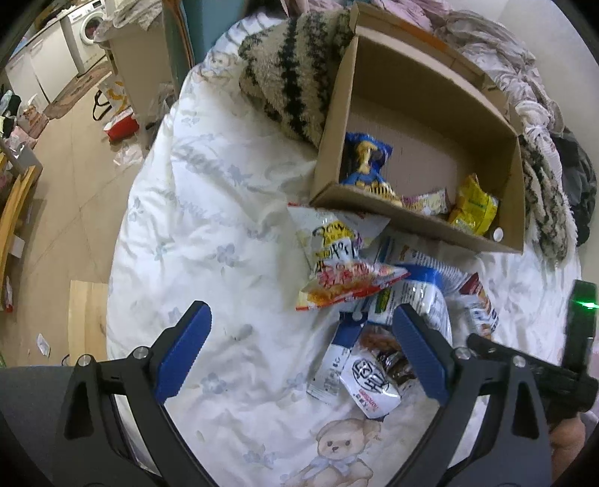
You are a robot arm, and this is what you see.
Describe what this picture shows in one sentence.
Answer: A gripper with two blue-padded fingers is open above a bed with a white patterned sheet, where several snack packets lie beside an open cardboard box with more packets inside.
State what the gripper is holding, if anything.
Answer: The gripper is open and isn't holding anything.
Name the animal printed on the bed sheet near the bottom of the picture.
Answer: A teddy bear
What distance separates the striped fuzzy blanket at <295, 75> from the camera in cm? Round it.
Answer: 23 cm
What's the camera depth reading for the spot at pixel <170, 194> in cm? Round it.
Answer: 22 cm
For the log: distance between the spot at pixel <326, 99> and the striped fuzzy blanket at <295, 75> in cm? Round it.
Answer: 5 cm
